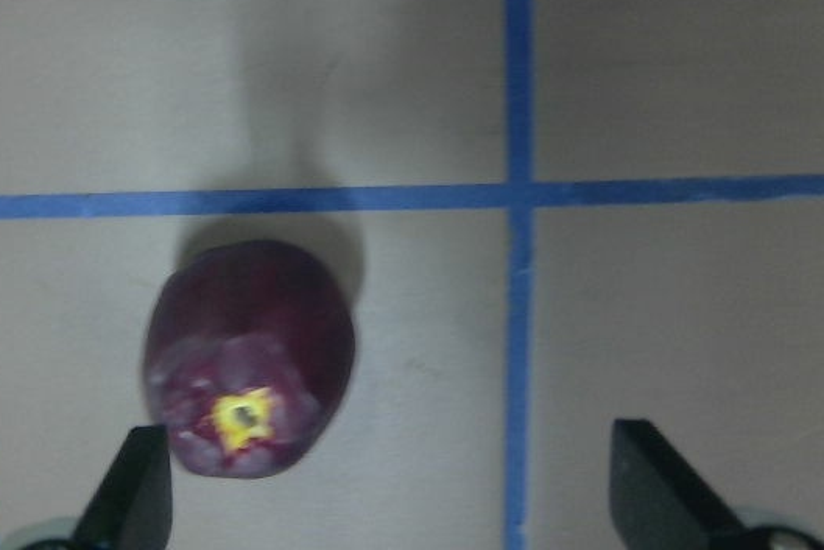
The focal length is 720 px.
I need the width of the dark purple apple located at (248, 363). Answer in a sentence.
=> Width-wise, the dark purple apple located at (248, 363) comes in at 71 mm.
At what distance from the camera does the dark purple apple located at (248, 363) appear? Answer in a sentence.
=> The distance from the camera to the dark purple apple located at (248, 363) comes out to 225 mm.
